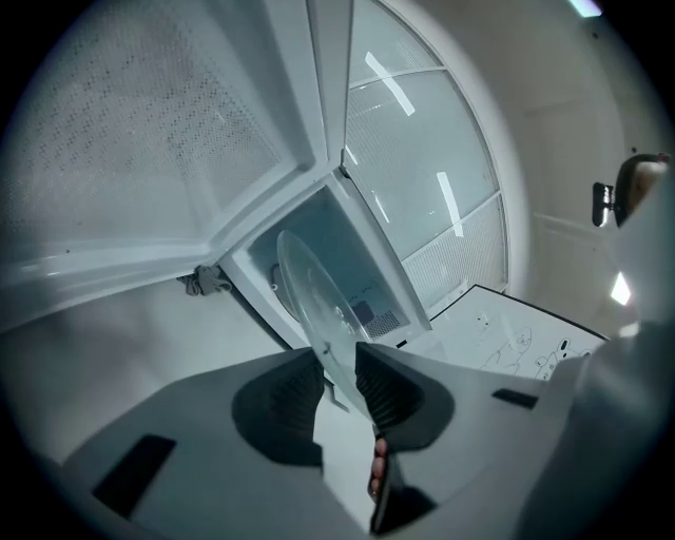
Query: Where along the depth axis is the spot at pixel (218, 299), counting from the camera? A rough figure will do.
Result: 8 in
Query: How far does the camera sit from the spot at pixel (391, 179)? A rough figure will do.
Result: 33 in
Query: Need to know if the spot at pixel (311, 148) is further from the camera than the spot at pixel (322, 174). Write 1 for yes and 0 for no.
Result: 0
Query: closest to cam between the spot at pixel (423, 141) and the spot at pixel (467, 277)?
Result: The spot at pixel (423, 141)
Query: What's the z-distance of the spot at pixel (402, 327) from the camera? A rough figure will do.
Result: 11 in
